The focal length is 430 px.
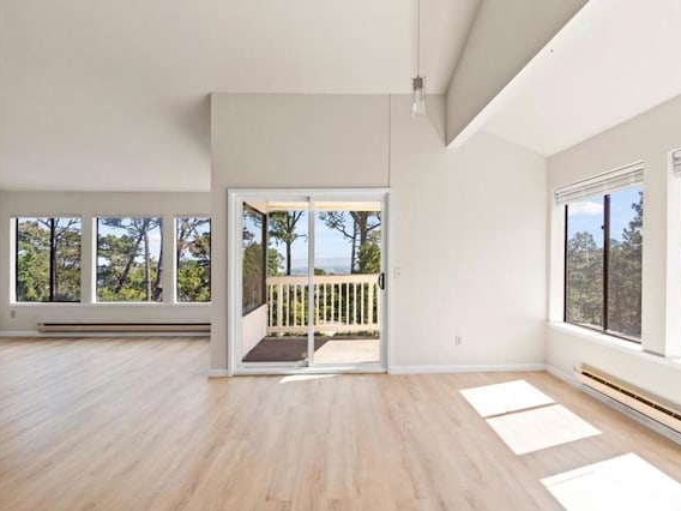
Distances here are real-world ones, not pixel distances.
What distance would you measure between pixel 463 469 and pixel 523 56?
2.54 m

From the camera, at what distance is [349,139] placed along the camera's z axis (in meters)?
4.61

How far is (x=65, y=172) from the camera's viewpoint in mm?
6412

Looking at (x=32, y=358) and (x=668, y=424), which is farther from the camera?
(x=32, y=358)

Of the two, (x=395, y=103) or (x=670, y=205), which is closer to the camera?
(x=670, y=205)

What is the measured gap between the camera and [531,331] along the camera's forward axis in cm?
466

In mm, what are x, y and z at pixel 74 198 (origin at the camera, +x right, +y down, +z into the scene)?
(-4394, -944, 7176)

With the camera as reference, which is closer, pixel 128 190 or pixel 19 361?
pixel 19 361

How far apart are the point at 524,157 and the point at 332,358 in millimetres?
3122

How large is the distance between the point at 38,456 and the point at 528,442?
321 centimetres

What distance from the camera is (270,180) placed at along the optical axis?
4.60 meters

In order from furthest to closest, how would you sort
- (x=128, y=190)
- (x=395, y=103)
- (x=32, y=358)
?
(x=128, y=190), (x=32, y=358), (x=395, y=103)

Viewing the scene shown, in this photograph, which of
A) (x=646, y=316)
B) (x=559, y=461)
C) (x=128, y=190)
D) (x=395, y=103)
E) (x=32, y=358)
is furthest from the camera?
(x=128, y=190)

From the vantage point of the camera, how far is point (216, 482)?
2.41 meters

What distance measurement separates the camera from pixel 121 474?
2518 millimetres

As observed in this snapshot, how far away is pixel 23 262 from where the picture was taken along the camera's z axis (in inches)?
287

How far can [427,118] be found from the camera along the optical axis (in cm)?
463

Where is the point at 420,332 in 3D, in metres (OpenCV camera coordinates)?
(0.87, 0.84, 4.62)

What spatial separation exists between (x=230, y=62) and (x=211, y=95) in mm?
564

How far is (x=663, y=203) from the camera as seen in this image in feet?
10.0

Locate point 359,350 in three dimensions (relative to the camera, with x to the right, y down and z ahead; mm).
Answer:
(223, 1128, 5031)

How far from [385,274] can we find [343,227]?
0.70 m

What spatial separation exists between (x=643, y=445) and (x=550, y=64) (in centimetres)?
257
